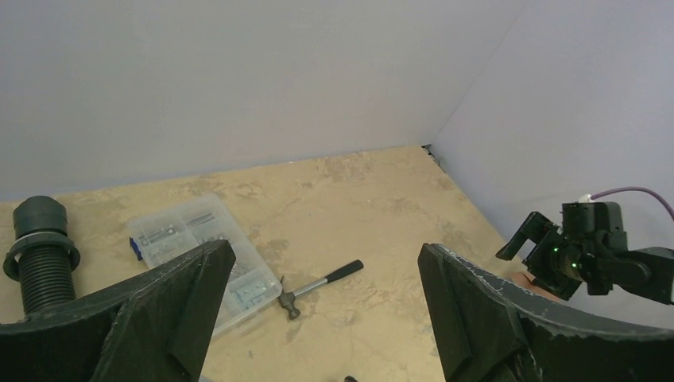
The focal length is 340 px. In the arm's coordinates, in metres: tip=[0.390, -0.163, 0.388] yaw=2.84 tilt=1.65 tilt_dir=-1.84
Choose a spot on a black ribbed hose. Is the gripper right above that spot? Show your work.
Black ribbed hose: at (48, 288)
Going straight down, the gripper lands: below the image
Gap right in the image ≈ -0.237 m
Gap up in the image ≈ 0.114 m
Image right, in the arm's axes = (cos(yaw), sin(yaw)) = (cos(2.84), sin(2.84)) = (-0.955, 0.297)
Image up, in the arm's axes = (-sin(yaw), cos(yaw)) = (-0.297, -0.955)
Move = gap right × image right + gap up × image up = -0.237 × (-0.955, 0.297) + 0.114 × (-0.297, -0.955) = (0.192, -0.179) m
New position = tip + move = (0.390, -0.163) + (0.192, -0.179) = (0.582, -0.342) m
Length of the move = √(0.192² + (-0.179)²) = 0.262 m
Lined up (within 0.02 m)? 0.262 ≥ 0.02, so no
